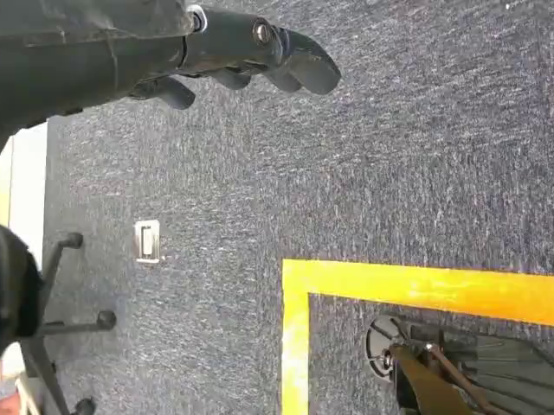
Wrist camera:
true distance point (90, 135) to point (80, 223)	28.1 centimetres
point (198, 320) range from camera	78.4 centimetres
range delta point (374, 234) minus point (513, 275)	10.2 centimetres
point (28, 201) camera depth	131.8 centimetres
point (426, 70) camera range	51.2 centimetres
